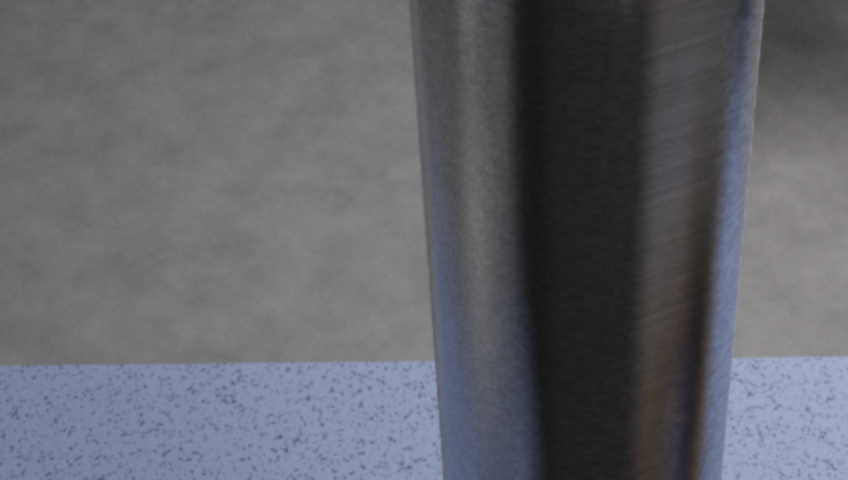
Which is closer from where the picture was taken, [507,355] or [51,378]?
[507,355]

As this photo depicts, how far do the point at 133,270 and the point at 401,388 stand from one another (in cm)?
116.3

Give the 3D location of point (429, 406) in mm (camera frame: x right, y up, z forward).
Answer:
(3, -98, 887)

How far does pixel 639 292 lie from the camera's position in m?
0.288

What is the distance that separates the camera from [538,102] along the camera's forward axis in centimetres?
26.3

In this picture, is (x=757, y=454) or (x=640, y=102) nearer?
(x=640, y=102)

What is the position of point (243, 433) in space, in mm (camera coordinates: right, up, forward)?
(-104, -111, 871)

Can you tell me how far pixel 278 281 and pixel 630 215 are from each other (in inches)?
67.99

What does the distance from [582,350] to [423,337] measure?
5.329 feet

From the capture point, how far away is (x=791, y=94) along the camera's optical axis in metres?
2.289

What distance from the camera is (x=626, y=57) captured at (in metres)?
0.256

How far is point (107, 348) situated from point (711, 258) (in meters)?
1.672

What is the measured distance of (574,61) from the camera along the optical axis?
0.842 ft

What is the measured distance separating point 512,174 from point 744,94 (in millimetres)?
45

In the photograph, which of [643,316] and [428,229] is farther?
[428,229]

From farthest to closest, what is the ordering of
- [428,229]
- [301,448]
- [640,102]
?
[301,448] → [428,229] → [640,102]

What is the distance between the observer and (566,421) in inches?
12.13

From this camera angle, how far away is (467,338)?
311 millimetres

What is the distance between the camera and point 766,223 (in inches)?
81.86

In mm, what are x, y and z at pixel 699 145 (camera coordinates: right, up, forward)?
(50, 17, 273)

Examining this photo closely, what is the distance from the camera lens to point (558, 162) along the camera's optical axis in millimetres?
269

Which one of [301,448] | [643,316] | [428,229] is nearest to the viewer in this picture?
[643,316]

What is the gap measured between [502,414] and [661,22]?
9.8cm
